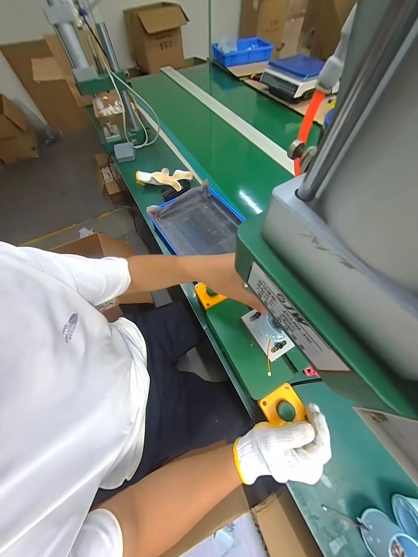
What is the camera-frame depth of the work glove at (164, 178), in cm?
66.3
